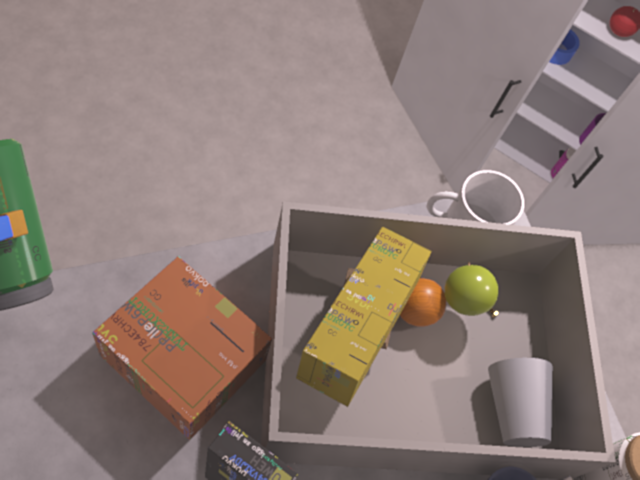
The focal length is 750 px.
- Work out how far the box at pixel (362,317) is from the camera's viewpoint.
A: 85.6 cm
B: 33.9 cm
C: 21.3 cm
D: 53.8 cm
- A
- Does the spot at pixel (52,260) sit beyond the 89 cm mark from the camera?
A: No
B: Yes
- B
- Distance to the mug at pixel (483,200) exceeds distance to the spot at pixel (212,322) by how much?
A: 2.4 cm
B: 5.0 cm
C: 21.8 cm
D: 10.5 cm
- C
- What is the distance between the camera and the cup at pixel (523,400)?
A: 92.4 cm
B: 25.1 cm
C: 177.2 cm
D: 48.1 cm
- A
